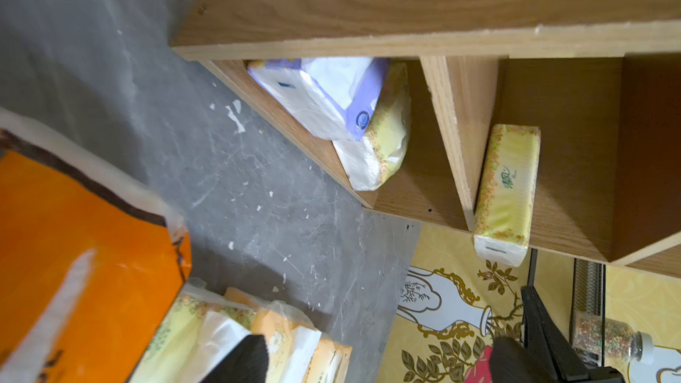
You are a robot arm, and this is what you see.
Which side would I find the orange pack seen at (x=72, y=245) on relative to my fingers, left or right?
Left
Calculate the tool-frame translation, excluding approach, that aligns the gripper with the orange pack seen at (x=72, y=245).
Left 10.0 centimetres, up 2.8 centimetres
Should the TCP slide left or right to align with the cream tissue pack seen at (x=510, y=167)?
Right
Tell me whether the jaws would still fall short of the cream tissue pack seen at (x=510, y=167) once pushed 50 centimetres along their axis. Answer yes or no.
No
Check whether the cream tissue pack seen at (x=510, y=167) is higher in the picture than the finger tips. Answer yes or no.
Yes
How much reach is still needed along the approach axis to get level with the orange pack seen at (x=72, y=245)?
About 1.6 centimetres
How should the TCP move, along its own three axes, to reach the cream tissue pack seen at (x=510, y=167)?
Right 14.1 centimetres, down 3.3 centimetres, forward 21.7 centimetres
